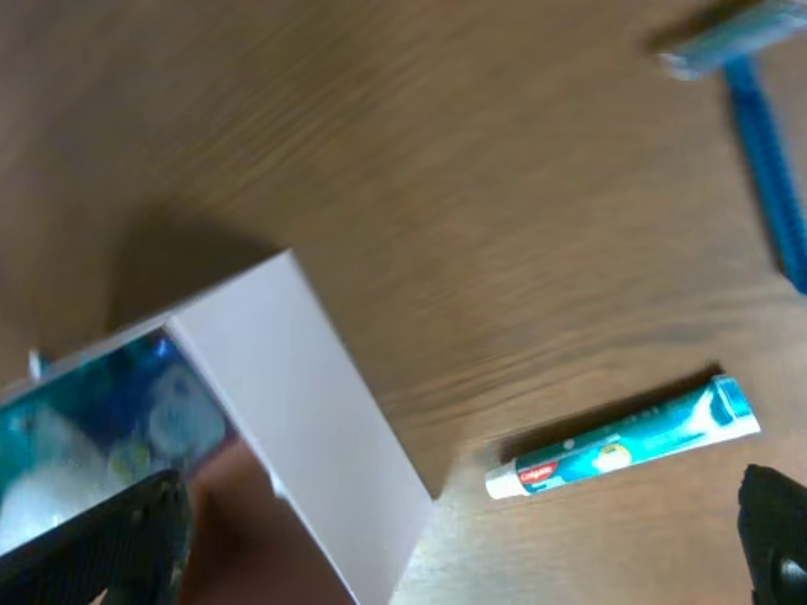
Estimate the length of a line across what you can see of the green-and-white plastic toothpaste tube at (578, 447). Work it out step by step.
True size ≈ 14.3 cm
Opposite edges: (487, 473), (747, 401)
Size in the image = sqrt((747 - 487)^2 + (473 - 401)^2) = 270 px
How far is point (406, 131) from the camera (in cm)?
26.4
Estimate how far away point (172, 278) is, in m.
0.350
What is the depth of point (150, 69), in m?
0.294
